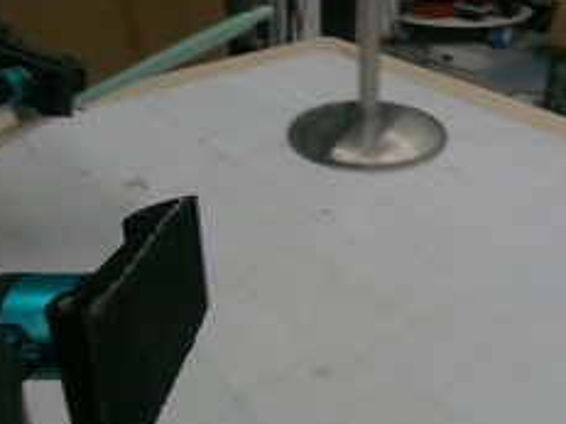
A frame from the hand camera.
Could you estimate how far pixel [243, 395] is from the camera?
26.3 centimeters
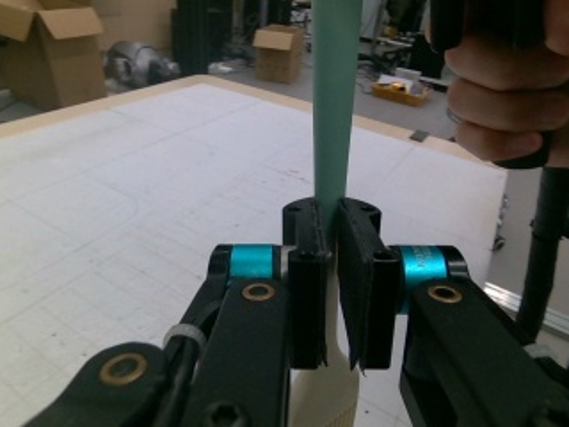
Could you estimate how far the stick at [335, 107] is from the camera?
8.7 centimeters
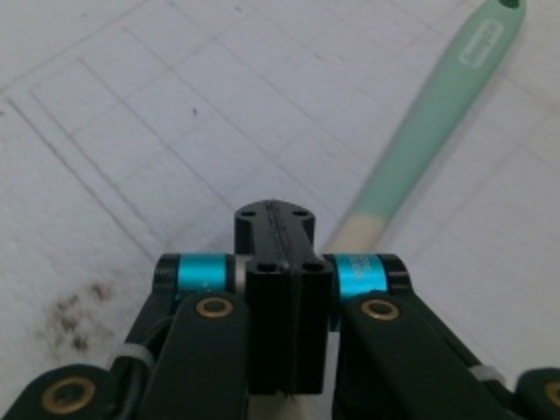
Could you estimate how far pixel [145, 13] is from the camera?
15.4 centimeters
